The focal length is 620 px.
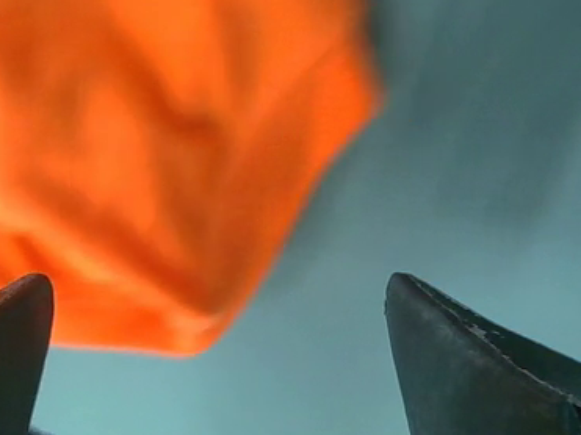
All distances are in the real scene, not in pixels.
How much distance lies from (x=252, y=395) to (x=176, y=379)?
34 mm

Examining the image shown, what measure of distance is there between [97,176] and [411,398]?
0.305 ft

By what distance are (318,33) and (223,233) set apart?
6.0cm

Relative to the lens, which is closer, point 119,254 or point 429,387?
point 429,387

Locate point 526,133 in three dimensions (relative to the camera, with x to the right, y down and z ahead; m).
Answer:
(0.056, -0.020, 0.151)

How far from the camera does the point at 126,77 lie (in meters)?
0.150

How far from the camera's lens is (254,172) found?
159 mm

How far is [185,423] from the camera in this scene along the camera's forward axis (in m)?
0.271

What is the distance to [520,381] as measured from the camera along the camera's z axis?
0.288 ft

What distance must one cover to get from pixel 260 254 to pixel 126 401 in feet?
0.477

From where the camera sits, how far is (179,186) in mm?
160

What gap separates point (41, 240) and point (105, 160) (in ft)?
0.105

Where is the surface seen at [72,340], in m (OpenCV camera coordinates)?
(-0.072, 0.040, 0.197)

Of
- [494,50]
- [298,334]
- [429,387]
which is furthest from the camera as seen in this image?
[298,334]

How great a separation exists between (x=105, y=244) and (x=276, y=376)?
0.098m

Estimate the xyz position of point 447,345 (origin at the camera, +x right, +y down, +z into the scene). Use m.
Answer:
(0.028, 0.023, 0.113)

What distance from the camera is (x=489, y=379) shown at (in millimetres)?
96

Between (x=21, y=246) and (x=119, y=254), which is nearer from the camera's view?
(x=119, y=254)

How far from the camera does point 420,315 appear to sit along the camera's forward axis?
0.129 metres

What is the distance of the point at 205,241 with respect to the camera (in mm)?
166

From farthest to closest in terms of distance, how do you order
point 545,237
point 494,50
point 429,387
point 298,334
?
point 298,334 → point 545,237 → point 494,50 → point 429,387

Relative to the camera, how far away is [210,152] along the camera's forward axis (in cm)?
15.7

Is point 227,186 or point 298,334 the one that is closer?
point 227,186
